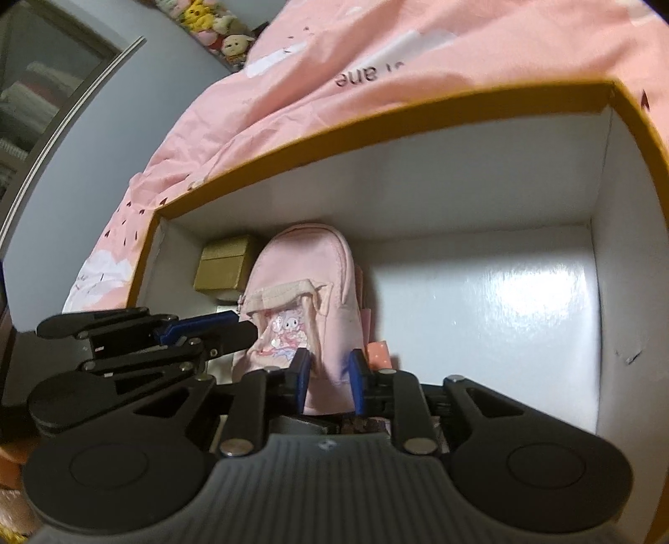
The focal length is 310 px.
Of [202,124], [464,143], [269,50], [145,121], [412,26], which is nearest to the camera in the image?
[464,143]

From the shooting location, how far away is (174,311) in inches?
9.00

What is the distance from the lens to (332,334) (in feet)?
0.52

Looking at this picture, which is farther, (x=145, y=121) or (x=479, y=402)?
(x=145, y=121)

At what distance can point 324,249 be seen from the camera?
7.28 inches

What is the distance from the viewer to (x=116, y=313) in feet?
0.58

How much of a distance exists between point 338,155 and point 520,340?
0.454 feet

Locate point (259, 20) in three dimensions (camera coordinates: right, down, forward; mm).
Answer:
(-431, -1587, 1352)

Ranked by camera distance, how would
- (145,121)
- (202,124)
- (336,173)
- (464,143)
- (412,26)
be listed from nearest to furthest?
(464,143) < (336,173) < (412,26) < (202,124) < (145,121)

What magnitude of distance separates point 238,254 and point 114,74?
159.2 centimetres

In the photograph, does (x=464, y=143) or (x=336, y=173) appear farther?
(x=336, y=173)

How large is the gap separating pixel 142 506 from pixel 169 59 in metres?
1.93

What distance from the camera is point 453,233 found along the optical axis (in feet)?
0.62

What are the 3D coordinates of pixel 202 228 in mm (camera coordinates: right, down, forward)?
(-98, -42, 224)

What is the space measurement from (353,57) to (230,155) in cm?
18.9

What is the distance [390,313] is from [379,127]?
0.12 metres

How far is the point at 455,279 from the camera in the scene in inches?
7.23

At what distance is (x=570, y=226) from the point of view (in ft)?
0.48

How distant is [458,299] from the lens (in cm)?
18.0

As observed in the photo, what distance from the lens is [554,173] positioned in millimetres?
109

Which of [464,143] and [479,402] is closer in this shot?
[479,402]

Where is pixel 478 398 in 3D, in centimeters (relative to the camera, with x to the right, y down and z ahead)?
(4.2, 3.3, 7.9)

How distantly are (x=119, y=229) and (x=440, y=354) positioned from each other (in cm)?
52.1
